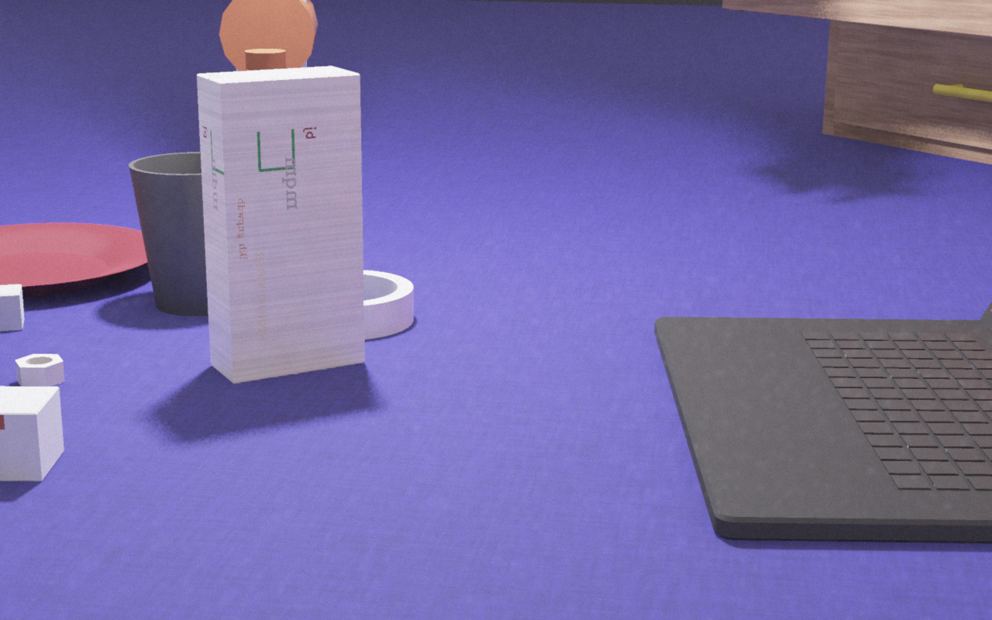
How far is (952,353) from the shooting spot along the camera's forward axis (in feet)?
3.097

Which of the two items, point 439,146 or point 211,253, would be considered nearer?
point 211,253

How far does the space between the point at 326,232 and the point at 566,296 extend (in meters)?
0.253

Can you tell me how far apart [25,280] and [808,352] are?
0.588 meters

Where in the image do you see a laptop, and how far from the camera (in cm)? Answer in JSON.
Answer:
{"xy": [837, 425], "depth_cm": 81.9}

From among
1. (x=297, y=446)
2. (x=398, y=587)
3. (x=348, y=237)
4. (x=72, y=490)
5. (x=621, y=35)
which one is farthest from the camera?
(x=621, y=35)

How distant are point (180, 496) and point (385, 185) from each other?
31.13 inches

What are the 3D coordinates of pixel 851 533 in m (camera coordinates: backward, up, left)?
(-0.700, -0.105, -0.167)

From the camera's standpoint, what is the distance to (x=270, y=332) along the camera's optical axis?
3.009 ft

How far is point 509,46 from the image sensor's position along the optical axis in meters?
2.766

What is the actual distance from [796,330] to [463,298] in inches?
9.94

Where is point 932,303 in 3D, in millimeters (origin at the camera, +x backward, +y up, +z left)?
(-1102, 5, -324)

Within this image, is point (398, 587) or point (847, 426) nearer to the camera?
point (398, 587)

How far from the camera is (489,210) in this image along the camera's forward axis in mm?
1398

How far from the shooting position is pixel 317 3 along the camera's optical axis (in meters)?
3.659

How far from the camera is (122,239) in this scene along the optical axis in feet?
3.984

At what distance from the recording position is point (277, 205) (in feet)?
2.948

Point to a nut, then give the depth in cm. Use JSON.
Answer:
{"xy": [39, 370], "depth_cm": 90.0}

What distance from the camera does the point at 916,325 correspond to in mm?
1006
